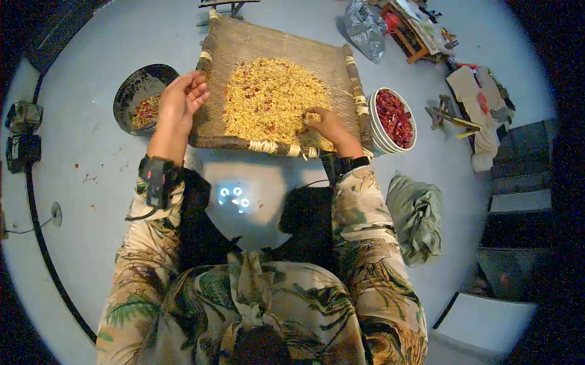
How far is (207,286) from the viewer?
204 mm

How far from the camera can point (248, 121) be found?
532mm

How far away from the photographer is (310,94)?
22.85 inches

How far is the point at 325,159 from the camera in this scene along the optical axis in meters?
0.426

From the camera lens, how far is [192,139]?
16.83 inches

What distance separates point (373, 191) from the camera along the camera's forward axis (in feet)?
1.102

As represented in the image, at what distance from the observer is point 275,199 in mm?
835

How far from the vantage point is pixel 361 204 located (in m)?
0.333

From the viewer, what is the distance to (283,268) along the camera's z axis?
0.267m
